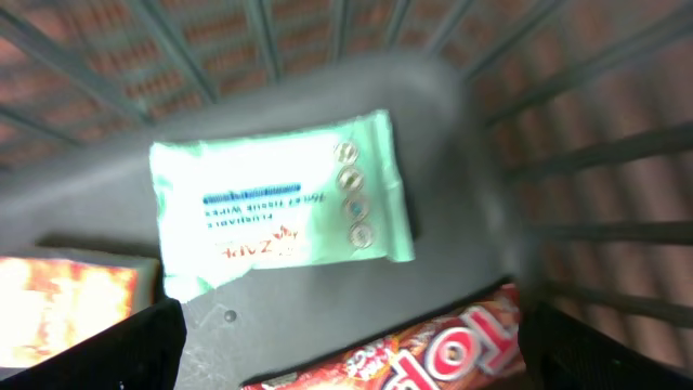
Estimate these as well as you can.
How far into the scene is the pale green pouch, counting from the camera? 183 mm
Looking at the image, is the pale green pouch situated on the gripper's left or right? left
